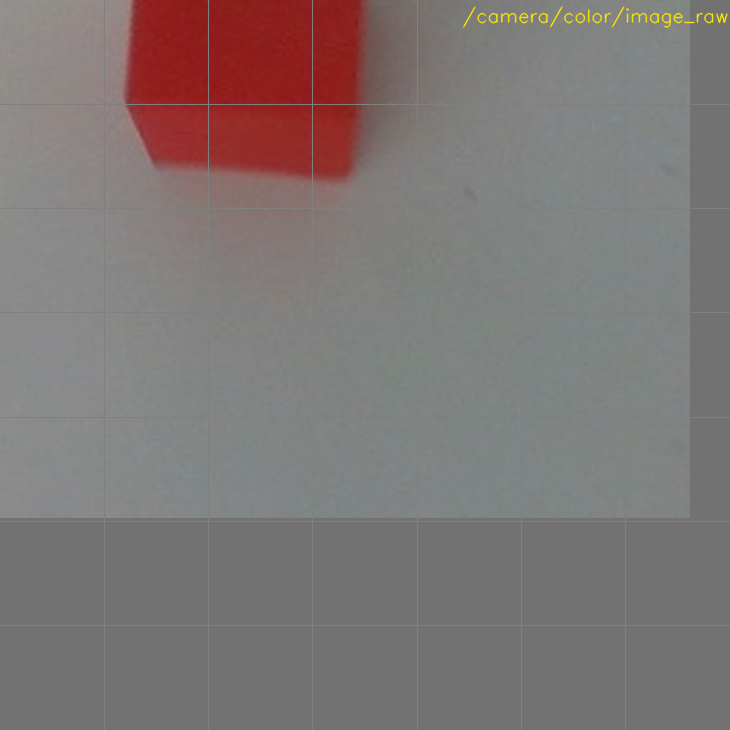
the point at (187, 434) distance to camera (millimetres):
309
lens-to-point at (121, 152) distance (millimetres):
323
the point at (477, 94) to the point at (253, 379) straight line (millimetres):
96
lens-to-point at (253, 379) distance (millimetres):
313
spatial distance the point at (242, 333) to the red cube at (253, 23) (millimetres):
80
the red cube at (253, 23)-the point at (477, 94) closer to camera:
red cube at (253, 23)
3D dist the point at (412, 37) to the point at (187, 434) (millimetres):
120
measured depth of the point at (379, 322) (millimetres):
317
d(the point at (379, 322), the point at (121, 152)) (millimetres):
79
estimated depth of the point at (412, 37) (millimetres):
333
